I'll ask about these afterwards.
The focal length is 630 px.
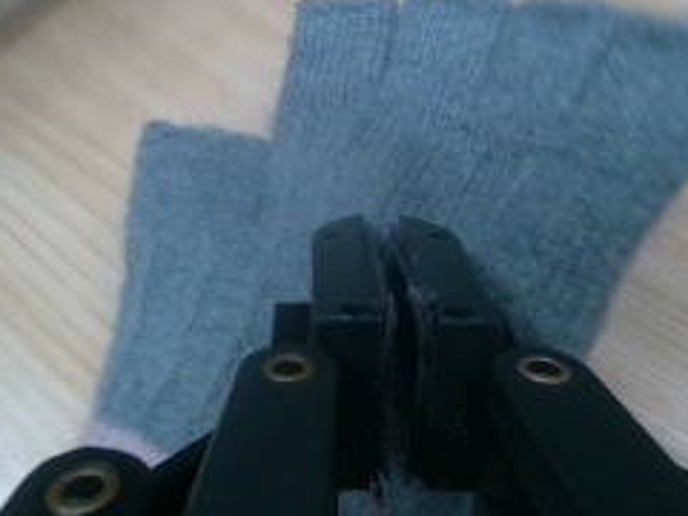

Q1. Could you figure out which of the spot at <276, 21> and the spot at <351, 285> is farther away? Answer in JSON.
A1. {"value": "spot at <276, 21>"}

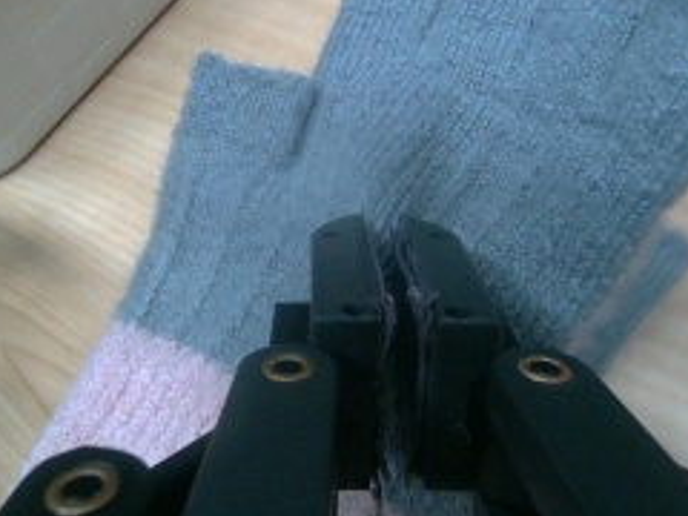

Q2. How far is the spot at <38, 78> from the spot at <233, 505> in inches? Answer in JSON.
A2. {"value_in": 10}

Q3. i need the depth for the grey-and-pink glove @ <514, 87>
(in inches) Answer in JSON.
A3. {"value_in": 4}

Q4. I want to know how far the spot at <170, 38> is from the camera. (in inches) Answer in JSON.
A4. {"value_in": 11}

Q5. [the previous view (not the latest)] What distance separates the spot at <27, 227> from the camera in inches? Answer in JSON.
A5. {"value_in": 7}

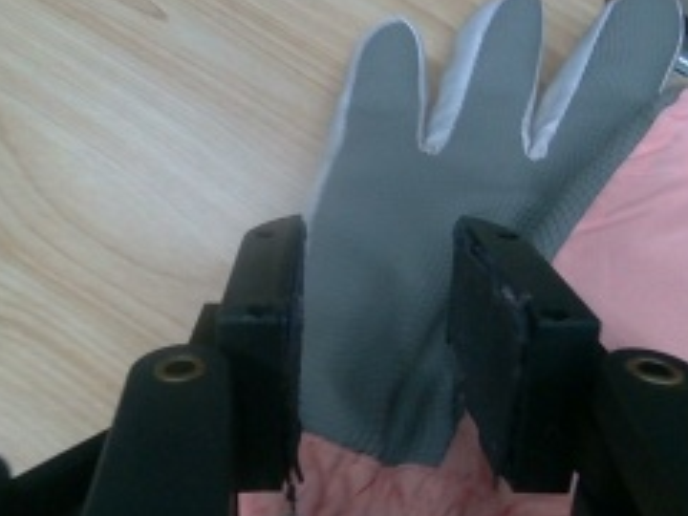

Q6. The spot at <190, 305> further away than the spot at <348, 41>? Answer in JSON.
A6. {"value": false}

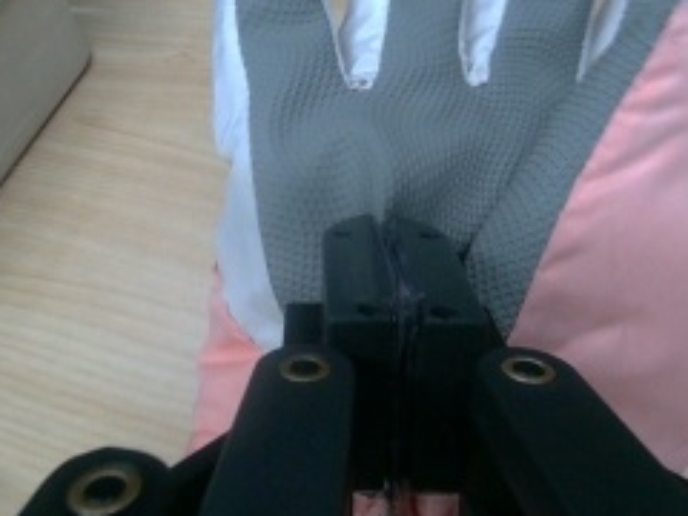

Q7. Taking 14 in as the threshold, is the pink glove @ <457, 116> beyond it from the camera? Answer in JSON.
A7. {"value": false}

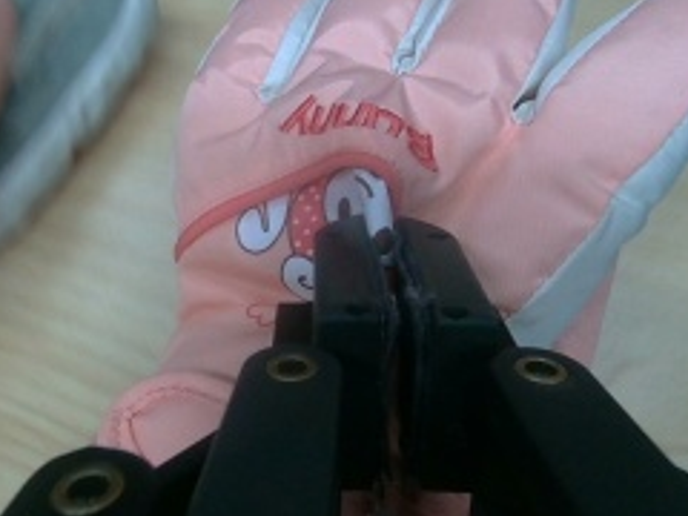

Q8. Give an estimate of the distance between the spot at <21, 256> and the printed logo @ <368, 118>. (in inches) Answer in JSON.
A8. {"value_in": 5}

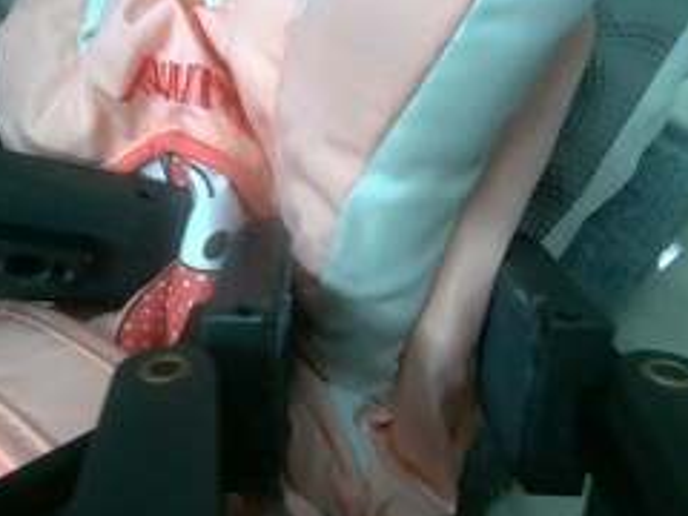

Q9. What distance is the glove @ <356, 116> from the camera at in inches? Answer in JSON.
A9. {"value_in": 3}

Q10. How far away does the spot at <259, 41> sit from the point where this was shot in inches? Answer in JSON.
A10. {"value_in": 3}

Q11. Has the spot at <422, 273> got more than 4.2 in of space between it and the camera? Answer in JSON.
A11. {"value": false}

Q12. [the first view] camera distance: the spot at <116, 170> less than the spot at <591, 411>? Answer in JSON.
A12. {"value": false}

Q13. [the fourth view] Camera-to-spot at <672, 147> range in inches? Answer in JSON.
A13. {"value_in": 5}

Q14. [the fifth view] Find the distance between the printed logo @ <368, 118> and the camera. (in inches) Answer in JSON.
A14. {"value_in": 4}

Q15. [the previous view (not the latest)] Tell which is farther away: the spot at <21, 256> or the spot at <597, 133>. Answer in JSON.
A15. {"value": "spot at <21, 256>"}

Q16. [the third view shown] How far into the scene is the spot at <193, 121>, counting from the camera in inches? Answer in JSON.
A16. {"value_in": 7}

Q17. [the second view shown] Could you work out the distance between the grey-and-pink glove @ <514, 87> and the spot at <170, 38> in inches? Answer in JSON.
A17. {"value_in": 9}

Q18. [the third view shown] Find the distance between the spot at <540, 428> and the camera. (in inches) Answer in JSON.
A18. {"value_in": 3}

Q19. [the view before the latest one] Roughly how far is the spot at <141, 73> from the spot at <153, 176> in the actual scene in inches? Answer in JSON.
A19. {"value_in": 2}

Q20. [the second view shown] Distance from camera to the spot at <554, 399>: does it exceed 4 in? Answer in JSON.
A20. {"value": false}

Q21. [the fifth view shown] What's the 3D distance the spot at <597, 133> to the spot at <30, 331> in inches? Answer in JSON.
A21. {"value_in": 6}

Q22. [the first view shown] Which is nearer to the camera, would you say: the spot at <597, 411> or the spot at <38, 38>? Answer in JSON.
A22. {"value": "spot at <597, 411>"}

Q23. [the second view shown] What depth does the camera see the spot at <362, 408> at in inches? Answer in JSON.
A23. {"value_in": 3}

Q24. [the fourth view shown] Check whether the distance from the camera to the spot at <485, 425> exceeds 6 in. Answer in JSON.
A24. {"value": false}

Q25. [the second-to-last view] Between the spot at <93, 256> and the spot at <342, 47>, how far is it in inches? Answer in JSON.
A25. {"value_in": 4}

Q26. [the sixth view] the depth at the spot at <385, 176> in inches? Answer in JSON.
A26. {"value_in": 3}

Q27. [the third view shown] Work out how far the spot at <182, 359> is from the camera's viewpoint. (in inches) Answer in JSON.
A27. {"value_in": 3}

